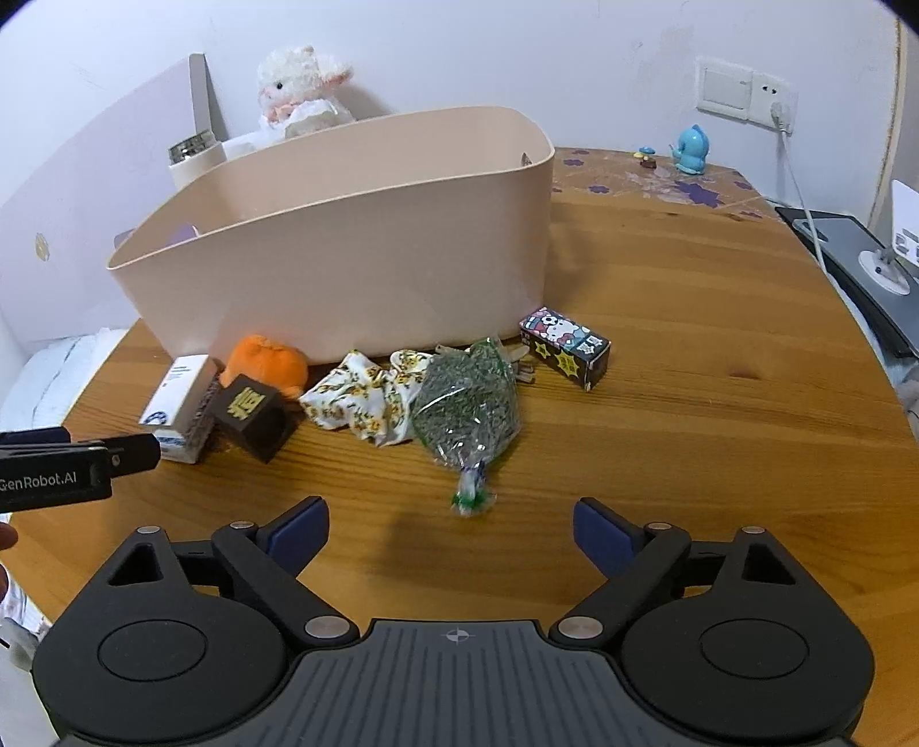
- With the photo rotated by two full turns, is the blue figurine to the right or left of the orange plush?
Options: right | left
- right
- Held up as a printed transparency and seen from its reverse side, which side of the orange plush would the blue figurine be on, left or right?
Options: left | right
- left
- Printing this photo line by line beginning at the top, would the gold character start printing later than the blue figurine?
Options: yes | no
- yes
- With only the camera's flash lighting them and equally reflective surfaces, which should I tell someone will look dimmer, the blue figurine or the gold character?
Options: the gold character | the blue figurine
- the blue figurine
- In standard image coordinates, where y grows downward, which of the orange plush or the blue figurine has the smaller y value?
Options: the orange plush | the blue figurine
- the blue figurine
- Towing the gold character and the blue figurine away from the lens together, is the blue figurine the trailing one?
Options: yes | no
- no
